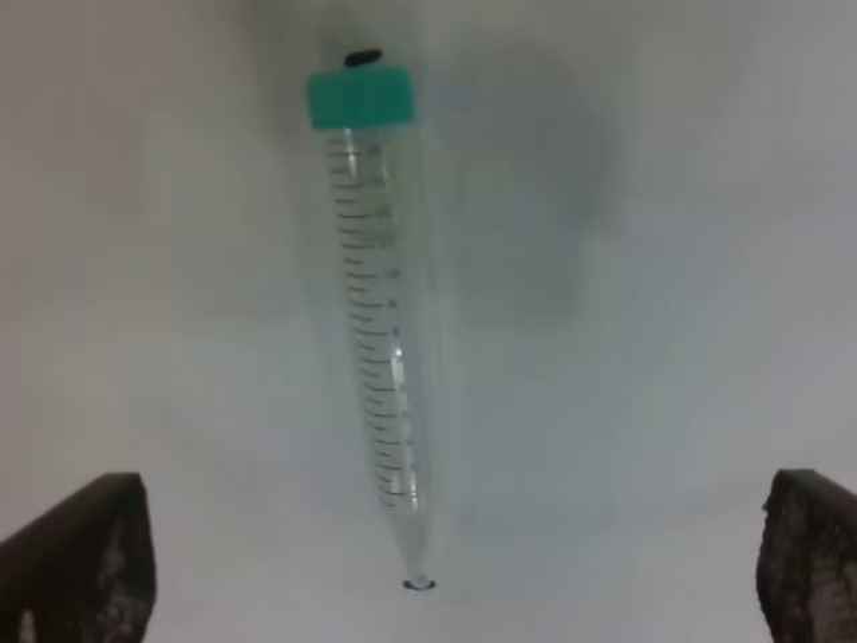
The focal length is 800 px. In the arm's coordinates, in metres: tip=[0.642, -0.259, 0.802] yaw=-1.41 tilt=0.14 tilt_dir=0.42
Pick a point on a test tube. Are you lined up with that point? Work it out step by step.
Test tube: at (378, 308)
Going straight down, the gripper lands at: (455, 366)
Offset right in the picture ≈ -0.019 m
Offset up in the picture ≈ 0.015 m
Picture right, in the arm's axes = (cos(yaw), sin(yaw)) = (cos(-1.41), sin(-1.41)) = (0.160, -0.987)
Picture up, in the arm's axes = (-sin(yaw), cos(yaw)) = (0.987, 0.160)
Move = offset right × picture right + offset up × picture up = -0.019 × (0.160, -0.987) + 0.015 × (0.987, 0.160) = (0.012, 0.021) m
Target = tip + move = (0.642, -0.259) + (0.012, 0.021) = (0.654, -0.238) m
Length of the move = √(0.012² + 0.021²) = 0.024 m
Lined up (within 0.02 m)? 0.024 ≥ 0.02, so no
